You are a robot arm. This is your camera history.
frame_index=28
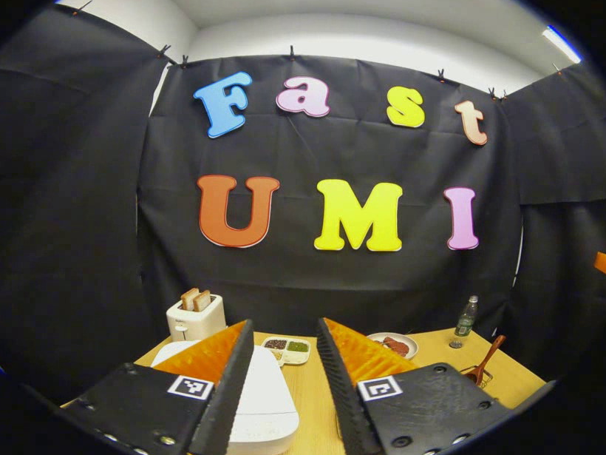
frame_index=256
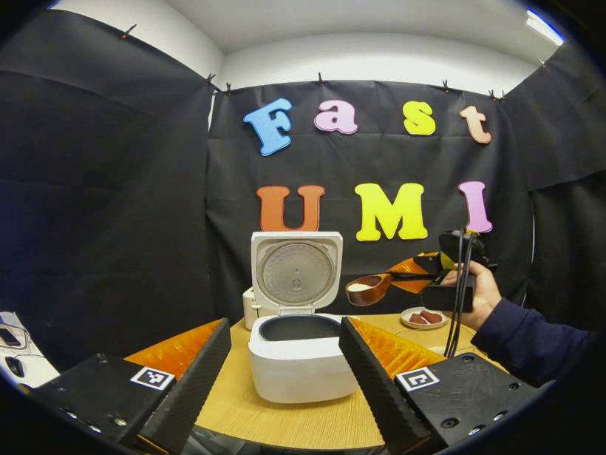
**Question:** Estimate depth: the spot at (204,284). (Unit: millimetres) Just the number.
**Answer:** 1035

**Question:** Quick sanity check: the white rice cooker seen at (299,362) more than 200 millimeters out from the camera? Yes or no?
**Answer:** Yes

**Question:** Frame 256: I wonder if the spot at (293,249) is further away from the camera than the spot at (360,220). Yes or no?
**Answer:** No

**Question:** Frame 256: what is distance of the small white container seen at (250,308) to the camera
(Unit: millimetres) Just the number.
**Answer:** 733

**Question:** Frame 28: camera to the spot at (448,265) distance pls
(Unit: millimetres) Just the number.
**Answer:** 853

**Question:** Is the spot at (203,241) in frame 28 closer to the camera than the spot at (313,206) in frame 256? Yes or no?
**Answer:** Yes

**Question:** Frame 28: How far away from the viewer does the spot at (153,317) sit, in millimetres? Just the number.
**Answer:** 832

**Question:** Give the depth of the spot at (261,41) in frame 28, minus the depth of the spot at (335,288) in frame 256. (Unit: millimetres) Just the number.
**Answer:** 396

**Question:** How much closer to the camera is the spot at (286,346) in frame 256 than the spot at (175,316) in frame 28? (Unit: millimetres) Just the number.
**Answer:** 154

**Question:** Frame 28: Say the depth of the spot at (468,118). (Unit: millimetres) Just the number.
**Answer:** 846

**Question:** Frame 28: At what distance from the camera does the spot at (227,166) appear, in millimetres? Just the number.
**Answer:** 861

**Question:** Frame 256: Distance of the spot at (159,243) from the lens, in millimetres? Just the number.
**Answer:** 819

